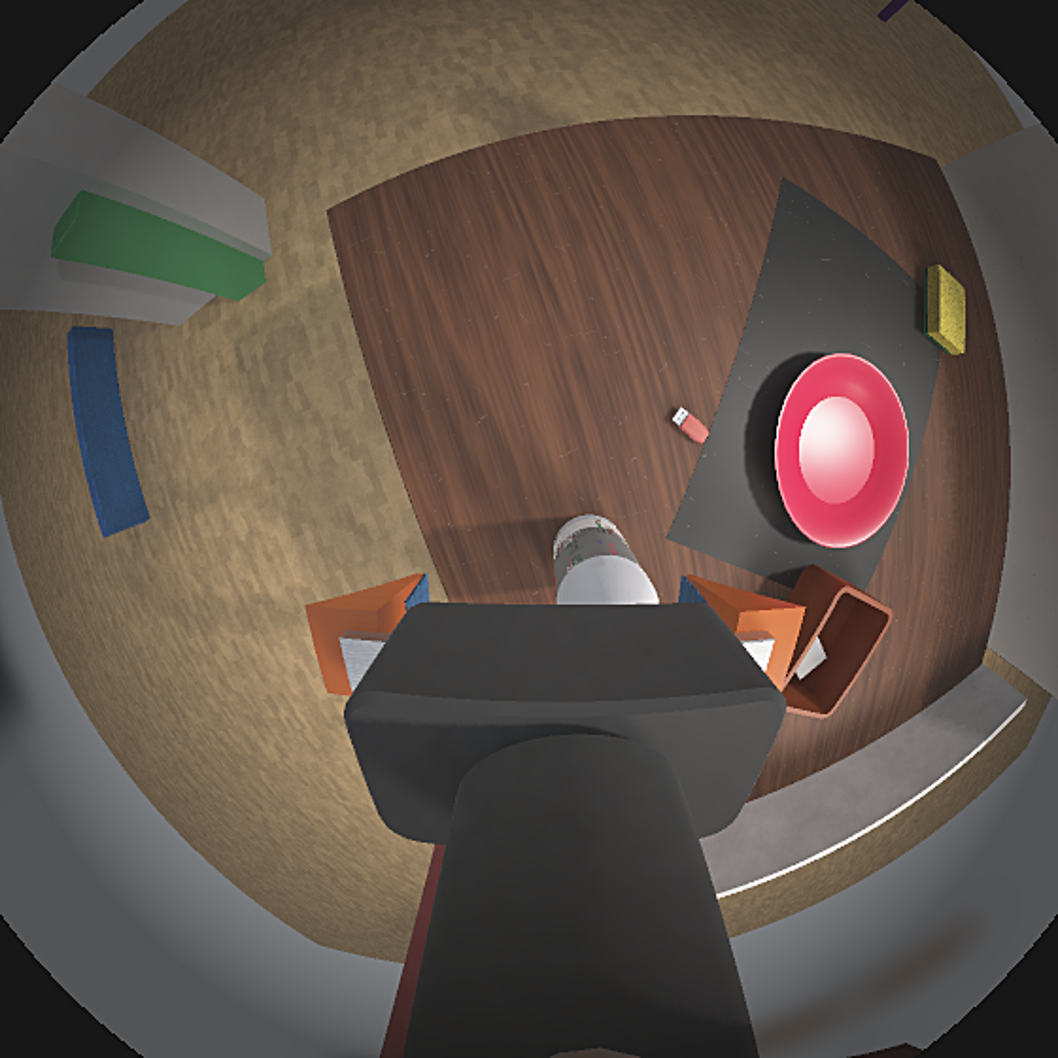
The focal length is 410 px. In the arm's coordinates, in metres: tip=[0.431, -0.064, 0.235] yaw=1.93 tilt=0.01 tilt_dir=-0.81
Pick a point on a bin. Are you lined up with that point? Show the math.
Bin: at (837, 639)
Going straight down, the gripper lands at: (550, 498)
Gap right in the image: about 0.352 m
Gap up in the image: about -0.159 m
Image right, in the arm's axes = (cos(yaw), sin(yaw)) = (cos(1.93), sin(1.93)) = (-0.352, 0.936)
Image up, in the arm's axes = (-sin(yaw), cos(yaw)) = (-0.936, -0.352)
Move = gap right * image right + gap up * image up = 0.352 * (-0.352, 0.936) + (-0.159) * (-0.936, -0.352) = (0.025, 0.385) m
New position = tip + move = (0.431, -0.064) + (0.025, 0.385) = (0.456, 0.321) m
Distance to move = sqrt(0.025^2 + 0.385^2) = 0.386 m
Lined up (within 0.02 m)? 0.386 >= 0.02, so no
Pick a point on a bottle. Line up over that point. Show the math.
Bottle: at (597, 565)
Going straight down, the gripper lands at: (550, 498)
Gap right in the image: about 0.027 m
Gap up in the image: about -0.016 m
Image right, in the arm's axes = (cos(yaw), sin(yaw)) = (cos(1.93), sin(1.93)) = (-0.352, 0.936)
Image up, in the arm's axes = (-sin(yaw), cos(yaw)) = (-0.936, -0.352)
Move = gap right * image right + gap up * image up = 0.027 * (-0.352, 0.936) + (-0.016) * (-0.936, -0.352) = (0.005, 0.031) m
New position = tip + move = (0.431, -0.064) + (0.005, 0.031) = (0.436, -0.033) m
Distance to move = sqrt(0.005^2 + 0.031^2) = 0.031 m
Lined up before the move (within 0.02 m)? 0.031 >= 0.02, so no
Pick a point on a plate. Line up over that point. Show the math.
Plate: at (841, 450)
Going straight down, the gripper lands at: (550, 498)
Gap right in the image: about 0.301 m
Gap up in the image: about 0.060 m
Image right, in the arm's axes = (cos(yaw), sin(yaw)) = (cos(1.93), sin(1.93)) = (-0.352, 0.936)
Image up, in the arm's axes = (-sin(yaw), cos(yaw)) = (-0.936, -0.352)
Move = gap right * image right + gap up * image up = 0.301 * (-0.352, 0.936) + 0.060 * (-0.936, -0.352) = (-0.162, 0.261) m
New position = tip + move = (0.431, -0.064) + (-0.162, 0.261) = (0.269, 0.197) m
Distance to move = sqrt((-0.162)^2 + 0.261^2) = 0.307 m
Lined up before the move (within 0.02 m)? 0.307 >= 0.02, so no
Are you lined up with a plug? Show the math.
Plug: at (690, 426)
Going straight down, the gripper lands at: (550, 498)
Gap right in the image: about 0.121 m
Gap up in the image: about 0.069 m
Image right, in the arm's axes = (cos(yaw), sin(yaw)) = (cos(1.93), sin(1.93)) = (-0.352, 0.936)
Image up, in the arm's axes = (-sin(yaw), cos(yaw)) = (-0.936, -0.352)
Move = gap right * image right + gap up * image up = 0.121 * (-0.352, 0.936) + 0.069 * (-0.936, -0.352) = (-0.107, 0.089) m
New position = tip + move = (0.431, -0.064) + (-0.107, 0.089) = (0.324, 0.025) m
Distance to move = sqrt((-0.107)^2 + 0.089^2) = 0.139 m
Lined up (within 0.02 m)? 0.139 >= 0.02, so no
